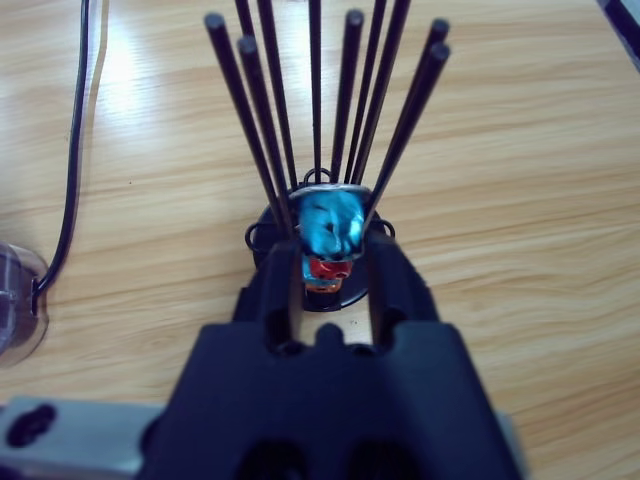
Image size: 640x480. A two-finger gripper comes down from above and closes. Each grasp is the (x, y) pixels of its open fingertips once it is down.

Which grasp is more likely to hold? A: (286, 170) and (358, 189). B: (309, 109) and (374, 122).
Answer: B

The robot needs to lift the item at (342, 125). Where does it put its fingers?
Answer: [[306, 114], [374, 128]]

